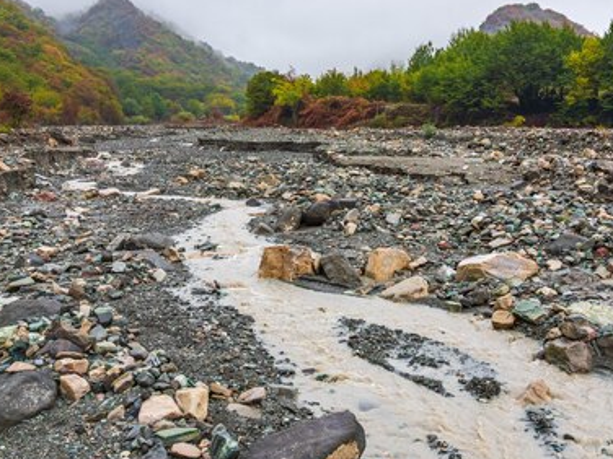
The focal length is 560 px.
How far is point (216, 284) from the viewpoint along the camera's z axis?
7.96m

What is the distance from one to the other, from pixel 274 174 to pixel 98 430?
1348 cm

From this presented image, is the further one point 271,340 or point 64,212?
point 64,212

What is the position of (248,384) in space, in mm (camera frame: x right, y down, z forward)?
(-511, 1388, 5050)

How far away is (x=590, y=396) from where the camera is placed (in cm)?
486

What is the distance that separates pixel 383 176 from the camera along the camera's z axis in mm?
15414

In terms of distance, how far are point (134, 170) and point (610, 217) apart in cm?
1727

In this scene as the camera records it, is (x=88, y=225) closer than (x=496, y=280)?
No

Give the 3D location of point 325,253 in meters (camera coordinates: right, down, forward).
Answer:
(0.32, 0.39, 9.34)

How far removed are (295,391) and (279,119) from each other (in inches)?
1830

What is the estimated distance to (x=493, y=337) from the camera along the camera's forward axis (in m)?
6.15

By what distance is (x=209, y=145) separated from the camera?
29230mm

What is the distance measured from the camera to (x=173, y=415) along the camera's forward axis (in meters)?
4.24

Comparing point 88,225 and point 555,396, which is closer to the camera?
point 555,396

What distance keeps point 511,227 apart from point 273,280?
409cm

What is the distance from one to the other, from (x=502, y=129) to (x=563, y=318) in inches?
921

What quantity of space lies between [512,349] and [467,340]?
1.62ft

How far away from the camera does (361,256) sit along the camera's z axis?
29.4 feet

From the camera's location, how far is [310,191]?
45.5 feet

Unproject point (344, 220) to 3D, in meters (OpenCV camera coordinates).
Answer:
(0.75, -0.18, 10.73)

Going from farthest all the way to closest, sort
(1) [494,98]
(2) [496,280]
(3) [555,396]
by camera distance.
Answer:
(1) [494,98], (2) [496,280], (3) [555,396]

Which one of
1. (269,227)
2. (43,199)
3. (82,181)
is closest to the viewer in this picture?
(269,227)

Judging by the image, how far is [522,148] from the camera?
18666 millimetres
